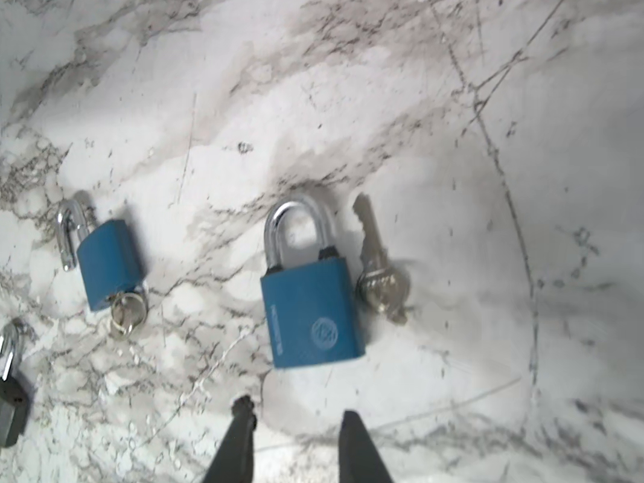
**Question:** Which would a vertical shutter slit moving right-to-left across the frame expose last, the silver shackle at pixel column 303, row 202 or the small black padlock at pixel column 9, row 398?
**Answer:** The small black padlock.

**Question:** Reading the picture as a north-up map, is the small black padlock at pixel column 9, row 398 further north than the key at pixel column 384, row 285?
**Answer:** No.

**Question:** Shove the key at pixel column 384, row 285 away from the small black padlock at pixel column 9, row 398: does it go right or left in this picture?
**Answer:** Right.

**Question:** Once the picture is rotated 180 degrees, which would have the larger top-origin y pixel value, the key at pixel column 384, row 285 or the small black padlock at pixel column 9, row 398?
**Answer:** The key.

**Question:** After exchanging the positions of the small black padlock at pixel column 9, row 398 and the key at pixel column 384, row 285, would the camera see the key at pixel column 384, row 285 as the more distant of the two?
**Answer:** Yes.

